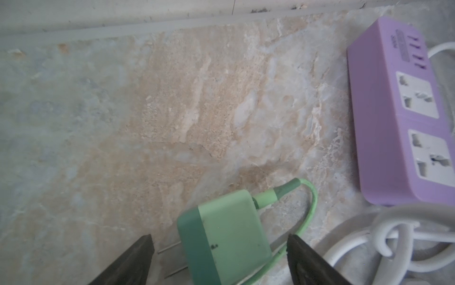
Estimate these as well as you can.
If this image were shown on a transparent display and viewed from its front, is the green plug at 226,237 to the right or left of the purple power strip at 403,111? left
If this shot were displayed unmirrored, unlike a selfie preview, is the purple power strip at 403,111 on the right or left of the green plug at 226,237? right
